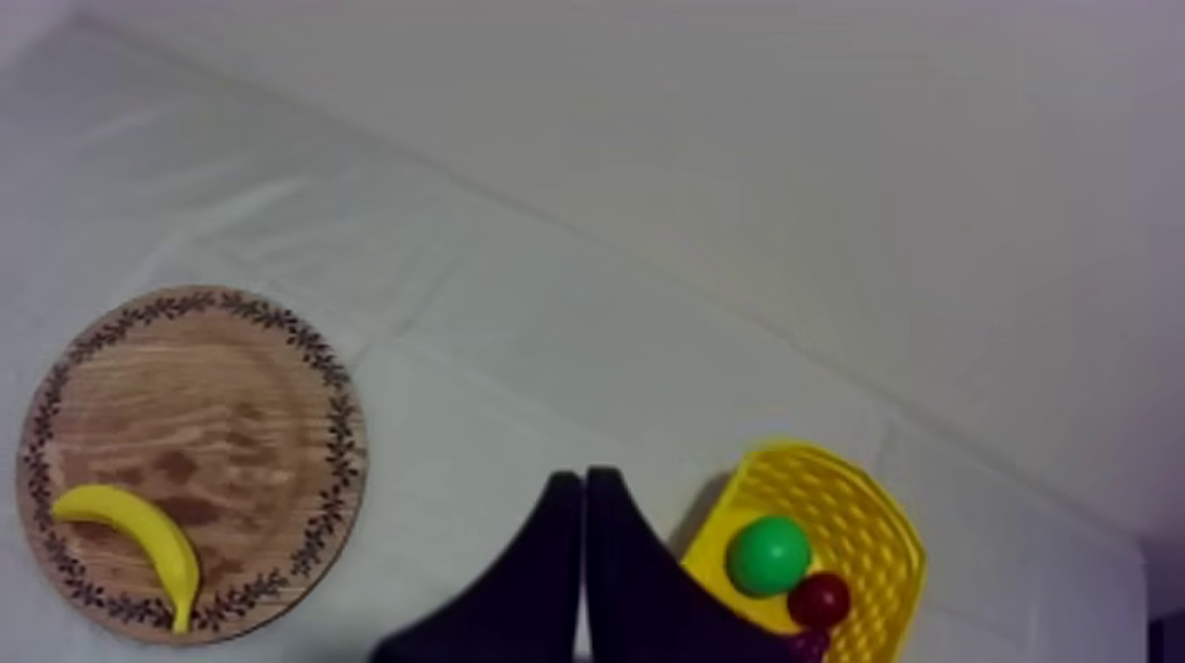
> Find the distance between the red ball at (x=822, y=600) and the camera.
482 millimetres.
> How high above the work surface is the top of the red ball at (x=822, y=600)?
45 millimetres.
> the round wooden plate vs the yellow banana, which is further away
The round wooden plate.
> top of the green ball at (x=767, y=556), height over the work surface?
60 millimetres.
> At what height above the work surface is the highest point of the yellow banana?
36 millimetres.
